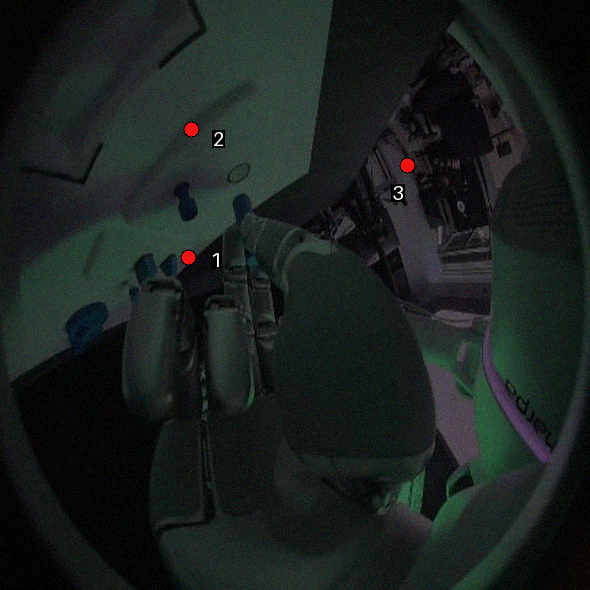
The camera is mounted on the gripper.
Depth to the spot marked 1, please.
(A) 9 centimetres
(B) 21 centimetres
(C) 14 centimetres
(B)
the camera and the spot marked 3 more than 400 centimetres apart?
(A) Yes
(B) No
(B)
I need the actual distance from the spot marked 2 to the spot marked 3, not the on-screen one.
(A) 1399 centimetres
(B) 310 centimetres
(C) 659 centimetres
(B)
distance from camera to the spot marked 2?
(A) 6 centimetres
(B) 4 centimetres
(A)
